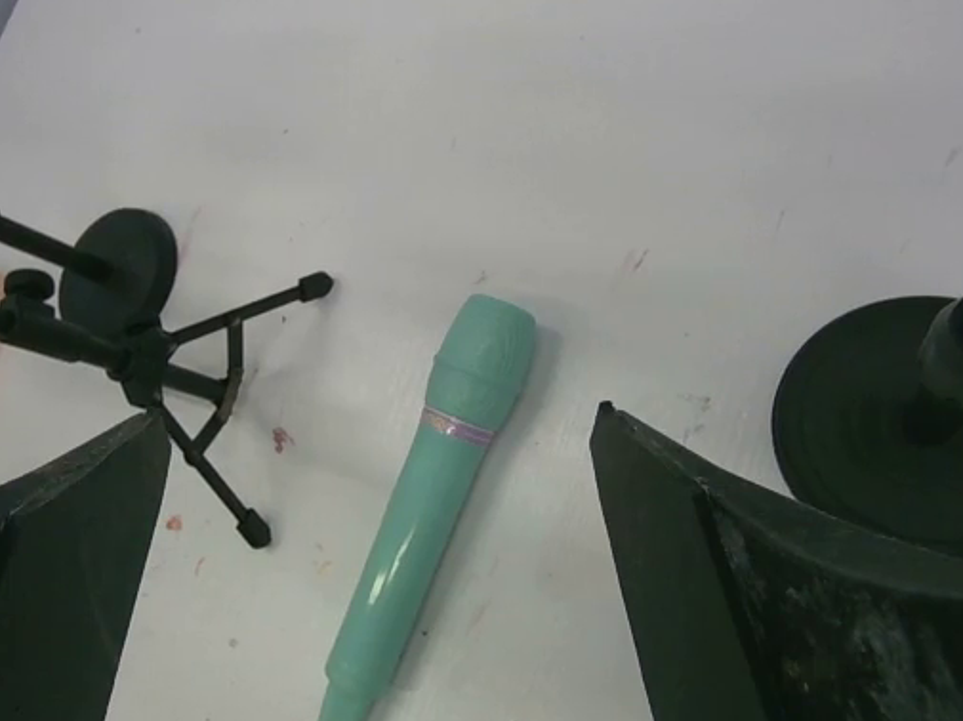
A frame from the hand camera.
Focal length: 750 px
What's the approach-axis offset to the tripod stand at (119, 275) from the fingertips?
29.8 cm

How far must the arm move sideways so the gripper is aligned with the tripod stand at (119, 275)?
Left by 20.2 cm

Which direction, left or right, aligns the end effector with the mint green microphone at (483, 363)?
Right

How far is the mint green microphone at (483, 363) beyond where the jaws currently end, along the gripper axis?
13.4 cm

